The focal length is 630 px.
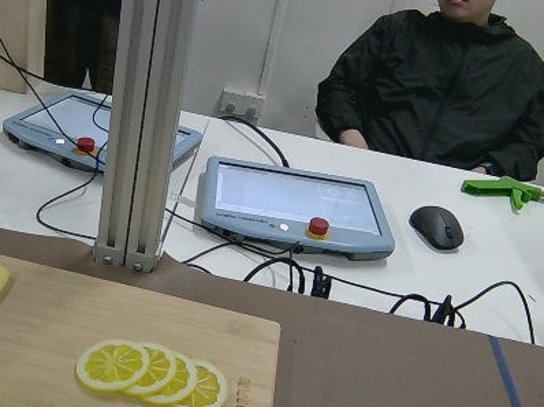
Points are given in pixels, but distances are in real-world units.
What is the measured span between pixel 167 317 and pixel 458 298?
1.706ft

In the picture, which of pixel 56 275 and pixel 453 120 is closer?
pixel 56 275

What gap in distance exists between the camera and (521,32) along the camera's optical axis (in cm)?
248.7

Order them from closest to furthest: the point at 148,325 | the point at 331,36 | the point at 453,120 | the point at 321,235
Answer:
1. the point at 148,325
2. the point at 321,235
3. the point at 453,120
4. the point at 331,36

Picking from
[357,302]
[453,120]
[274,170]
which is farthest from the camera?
[453,120]

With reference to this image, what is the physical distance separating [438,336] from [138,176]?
0.355 meters

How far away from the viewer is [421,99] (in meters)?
1.692

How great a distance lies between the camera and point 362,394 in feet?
1.918

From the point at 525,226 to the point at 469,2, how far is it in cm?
74.7

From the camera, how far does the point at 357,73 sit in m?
1.763

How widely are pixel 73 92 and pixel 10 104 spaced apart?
123 millimetres

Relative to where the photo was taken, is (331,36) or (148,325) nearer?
(148,325)

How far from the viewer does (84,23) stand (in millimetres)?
1522

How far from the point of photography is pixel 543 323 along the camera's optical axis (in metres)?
0.944

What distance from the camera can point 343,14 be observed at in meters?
2.472

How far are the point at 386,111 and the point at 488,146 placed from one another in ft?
0.903

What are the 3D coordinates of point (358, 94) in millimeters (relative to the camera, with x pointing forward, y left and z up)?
(1758, -237, 299)

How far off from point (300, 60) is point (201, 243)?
69.95 inches

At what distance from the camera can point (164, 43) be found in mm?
540

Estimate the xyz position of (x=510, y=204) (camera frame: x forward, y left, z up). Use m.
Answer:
(1.275, -0.463, -0.001)

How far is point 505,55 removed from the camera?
173.3 centimetres

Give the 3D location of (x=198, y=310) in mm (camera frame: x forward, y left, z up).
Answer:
(606, 71, -103)
